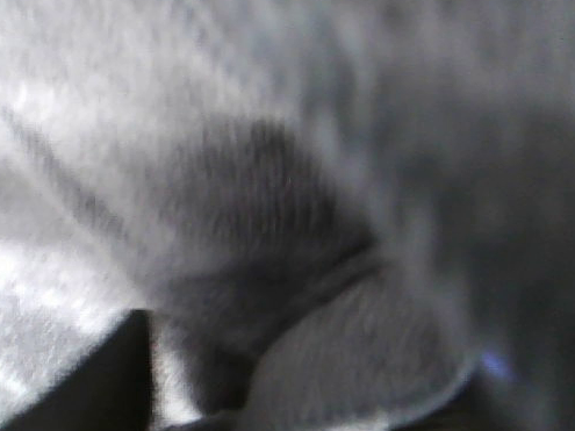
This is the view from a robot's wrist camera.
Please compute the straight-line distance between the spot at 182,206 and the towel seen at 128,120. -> 0.7 inches or so.
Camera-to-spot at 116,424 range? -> The camera is 3.7 inches from the spot at 116,424.
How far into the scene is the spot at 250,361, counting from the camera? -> I'd say 5.2 inches.
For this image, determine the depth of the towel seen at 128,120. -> I'd say 3.8 inches.
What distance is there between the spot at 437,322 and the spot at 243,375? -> Somewhere around 2.3 inches.
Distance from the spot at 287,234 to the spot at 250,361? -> Approximately 1.6 inches.
